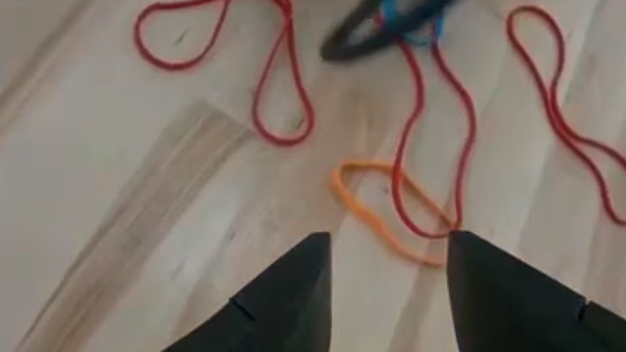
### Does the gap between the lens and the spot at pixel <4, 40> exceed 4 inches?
yep

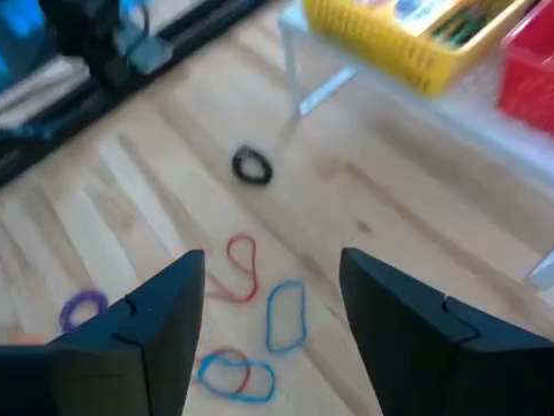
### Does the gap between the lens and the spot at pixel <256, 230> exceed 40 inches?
nope

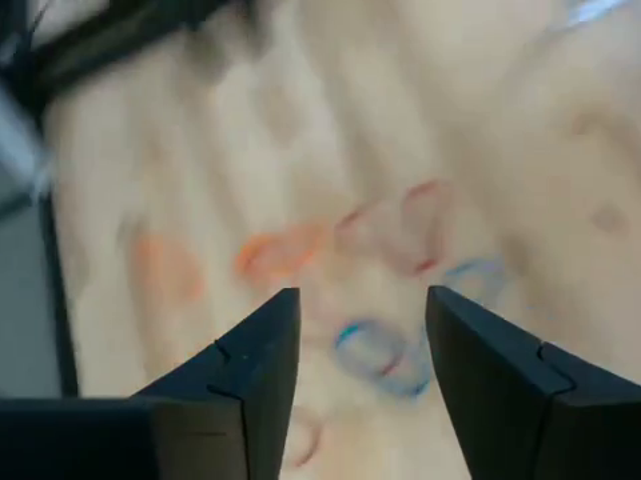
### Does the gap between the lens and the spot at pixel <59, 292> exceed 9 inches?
yep

